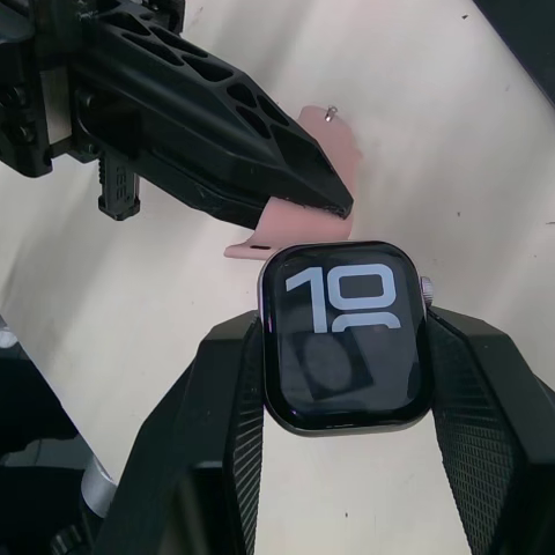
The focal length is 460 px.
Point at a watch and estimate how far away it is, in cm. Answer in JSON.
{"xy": [343, 306], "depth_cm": 9.7}
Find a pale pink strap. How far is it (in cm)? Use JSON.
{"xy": [287, 224], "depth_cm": 11.5}
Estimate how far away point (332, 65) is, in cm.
19.9
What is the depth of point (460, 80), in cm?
16.8
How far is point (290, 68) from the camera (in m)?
0.211
